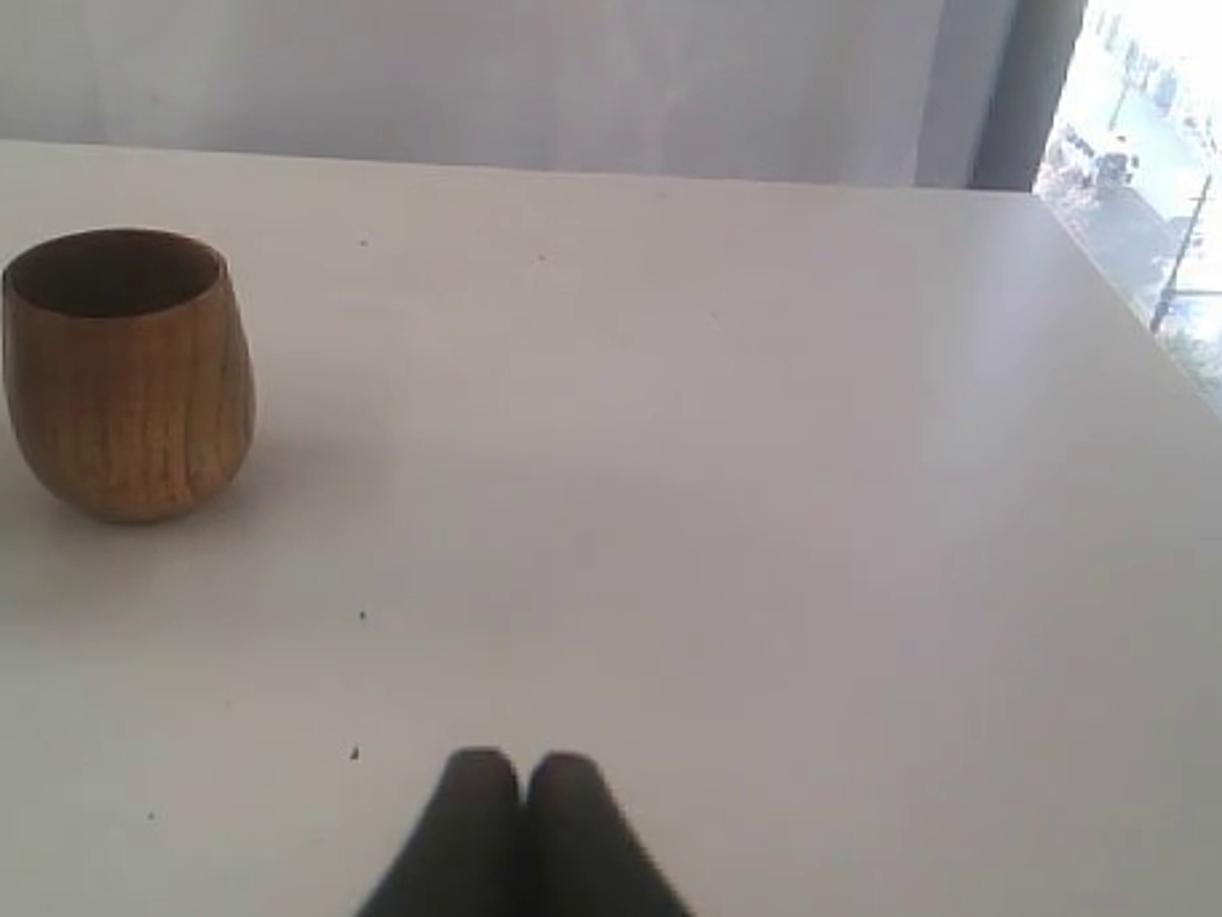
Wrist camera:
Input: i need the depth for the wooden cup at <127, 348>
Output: About 41.4 cm.
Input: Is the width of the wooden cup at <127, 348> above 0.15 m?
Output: No.
